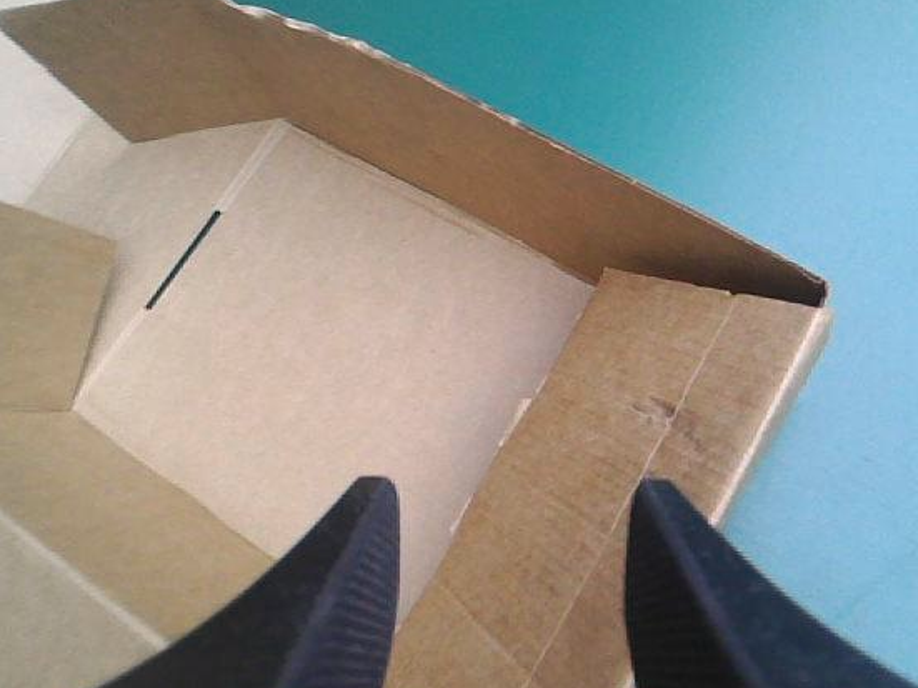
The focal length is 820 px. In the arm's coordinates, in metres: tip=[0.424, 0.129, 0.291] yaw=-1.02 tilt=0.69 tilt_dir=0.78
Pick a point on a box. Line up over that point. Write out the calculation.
Box: at (369, 277)
Spot straight below the gripper: (601, 568)
Gap right in the image ≈ -0.105 m
Gap up in the image ≈ 0.127 m
Image right, in the arm's axes = (cos(yaw), sin(yaw)) = (cos(-1.02), sin(-1.02)) = (0.523, -0.852)
Image up, in the arm's axes = (-sin(yaw), cos(yaw)) = (0.852, 0.523)
Move = gap right × image right + gap up × image up = -0.105 × (0.523, -0.852) + 0.127 × (0.852, 0.523) = (0.053, 0.156) m
Target = tip + move = (0.424, 0.129) + (0.053, 0.156) = (0.477, 0.285) m
Length of the move = √(0.053² + 0.156²) = 0.165 m
Lined up before the move (within 0.02 m)? 0.165 ≥ 0.02, so no
